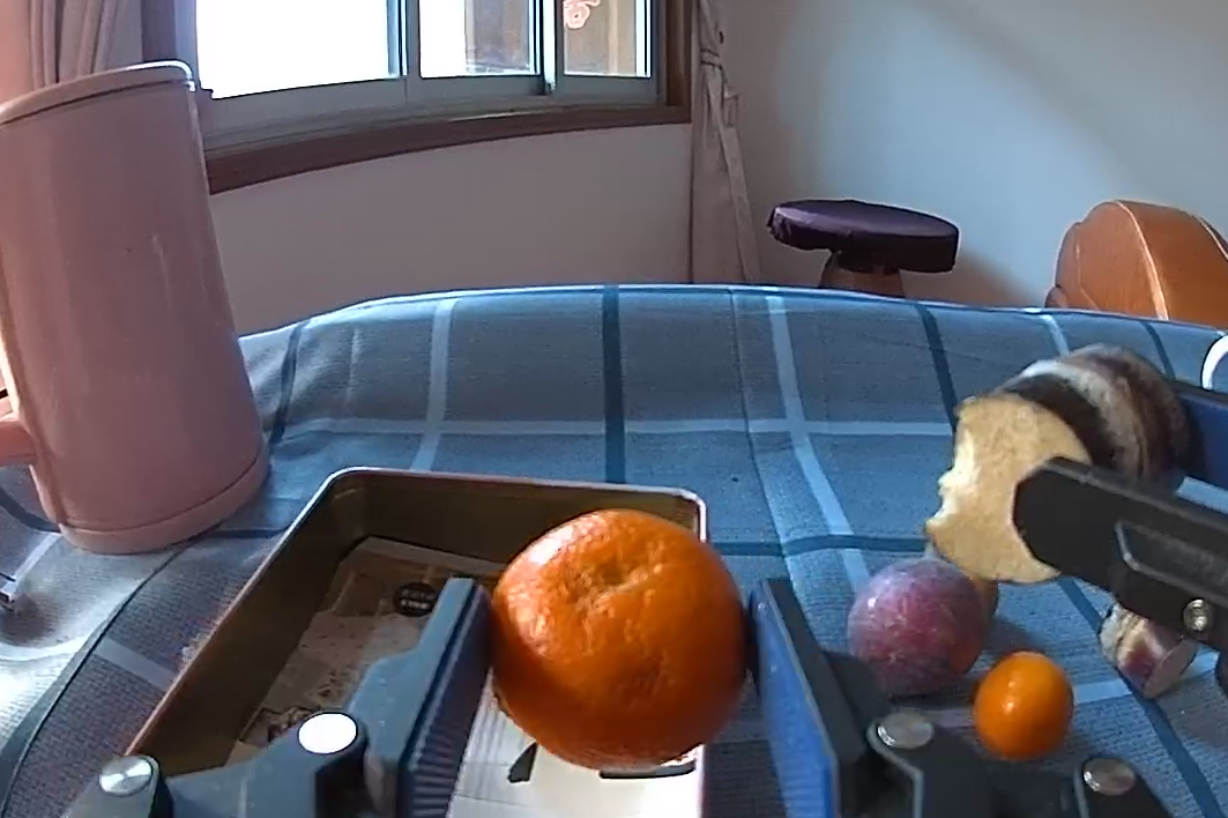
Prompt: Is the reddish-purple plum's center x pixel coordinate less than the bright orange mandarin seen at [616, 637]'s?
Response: No

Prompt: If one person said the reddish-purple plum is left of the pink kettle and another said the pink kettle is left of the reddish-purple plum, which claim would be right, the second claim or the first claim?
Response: The second claim

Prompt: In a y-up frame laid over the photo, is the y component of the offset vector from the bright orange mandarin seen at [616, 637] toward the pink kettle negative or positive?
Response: Positive

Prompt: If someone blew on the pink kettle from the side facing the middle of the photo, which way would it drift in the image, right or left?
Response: Left

